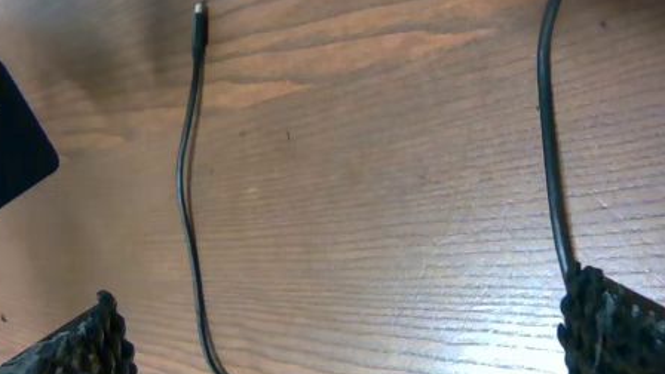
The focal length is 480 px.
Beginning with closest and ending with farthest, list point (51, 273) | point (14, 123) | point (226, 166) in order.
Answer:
point (14, 123), point (226, 166), point (51, 273)

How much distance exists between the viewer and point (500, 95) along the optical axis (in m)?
0.213

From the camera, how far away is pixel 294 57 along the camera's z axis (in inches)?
10.80

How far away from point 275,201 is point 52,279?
291mm

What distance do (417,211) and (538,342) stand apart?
78 millimetres

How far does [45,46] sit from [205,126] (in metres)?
0.227

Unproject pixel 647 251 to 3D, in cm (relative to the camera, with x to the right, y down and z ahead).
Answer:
(12.3, 2.5, 18.9)

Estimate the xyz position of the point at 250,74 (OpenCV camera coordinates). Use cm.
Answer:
(-5.1, -7.0, 29.5)

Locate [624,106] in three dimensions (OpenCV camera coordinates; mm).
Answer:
(115, -32, 187)

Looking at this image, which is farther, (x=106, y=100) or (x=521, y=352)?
(x=106, y=100)

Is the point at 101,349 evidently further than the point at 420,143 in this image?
No

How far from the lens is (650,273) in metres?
0.189

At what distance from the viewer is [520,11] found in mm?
205

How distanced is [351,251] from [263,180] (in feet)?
0.237

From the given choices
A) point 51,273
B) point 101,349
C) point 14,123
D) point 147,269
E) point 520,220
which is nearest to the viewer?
point 101,349

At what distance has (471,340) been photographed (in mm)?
233

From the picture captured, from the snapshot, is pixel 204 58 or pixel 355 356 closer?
pixel 355 356

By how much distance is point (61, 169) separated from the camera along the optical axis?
43.0 cm

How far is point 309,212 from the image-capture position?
27.9 centimetres

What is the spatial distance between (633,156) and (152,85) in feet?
0.998

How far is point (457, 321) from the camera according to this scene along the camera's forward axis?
0.773ft

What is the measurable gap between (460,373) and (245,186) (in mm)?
162

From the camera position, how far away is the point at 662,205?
7.26 inches
